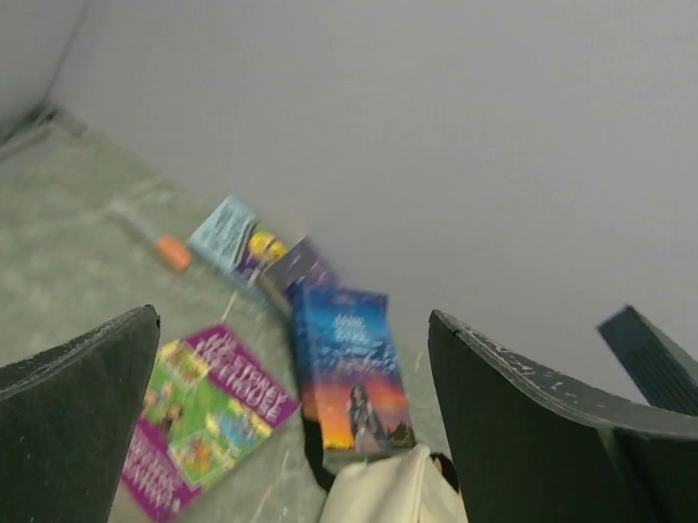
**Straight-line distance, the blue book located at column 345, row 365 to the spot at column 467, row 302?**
Approx. 28 cm

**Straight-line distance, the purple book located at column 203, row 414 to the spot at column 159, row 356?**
Approx. 7 cm

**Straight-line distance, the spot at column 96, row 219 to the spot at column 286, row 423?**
Approx. 31 cm

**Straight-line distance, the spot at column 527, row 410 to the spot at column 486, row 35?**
Approx. 57 cm

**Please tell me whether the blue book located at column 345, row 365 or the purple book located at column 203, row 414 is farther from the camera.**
The blue book

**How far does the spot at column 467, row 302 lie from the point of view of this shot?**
Approx. 77 cm

